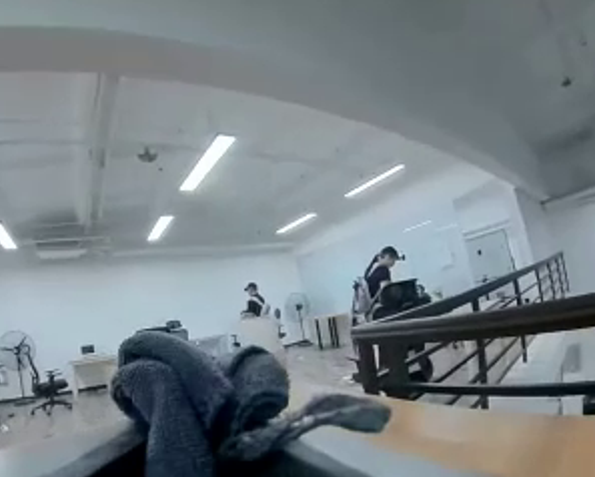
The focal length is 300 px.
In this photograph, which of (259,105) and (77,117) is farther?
(259,105)

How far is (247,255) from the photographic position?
6453 mm

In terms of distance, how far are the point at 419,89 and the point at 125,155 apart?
3.279m

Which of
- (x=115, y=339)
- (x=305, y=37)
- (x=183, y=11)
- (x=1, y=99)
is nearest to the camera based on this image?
(x=183, y=11)

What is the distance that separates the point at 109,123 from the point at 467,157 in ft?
11.443

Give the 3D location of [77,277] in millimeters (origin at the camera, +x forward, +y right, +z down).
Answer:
(4442, -3915, 662)

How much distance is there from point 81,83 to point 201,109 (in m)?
1.361

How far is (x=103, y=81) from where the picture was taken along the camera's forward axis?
6.926 feet

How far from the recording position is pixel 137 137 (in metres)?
3.218

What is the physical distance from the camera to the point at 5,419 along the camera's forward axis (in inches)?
94.38

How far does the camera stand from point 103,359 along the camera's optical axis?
13.584 ft

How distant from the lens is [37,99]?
6.368 ft

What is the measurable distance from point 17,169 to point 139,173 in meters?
1.661

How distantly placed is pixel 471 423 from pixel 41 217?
5.577 metres

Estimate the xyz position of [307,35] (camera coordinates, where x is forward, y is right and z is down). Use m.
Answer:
(1.454, 0.096, -1.041)

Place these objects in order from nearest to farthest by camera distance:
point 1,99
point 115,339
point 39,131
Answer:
point 1,99, point 39,131, point 115,339

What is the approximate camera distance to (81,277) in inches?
176.68

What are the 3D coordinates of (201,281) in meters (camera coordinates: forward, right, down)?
(5.806, -1.908, 0.865)

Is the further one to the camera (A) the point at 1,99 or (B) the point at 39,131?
(B) the point at 39,131

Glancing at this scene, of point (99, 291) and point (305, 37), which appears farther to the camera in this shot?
point (99, 291)

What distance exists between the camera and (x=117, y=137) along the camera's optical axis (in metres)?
3.075

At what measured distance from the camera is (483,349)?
76.04 inches

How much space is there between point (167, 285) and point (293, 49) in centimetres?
509.7
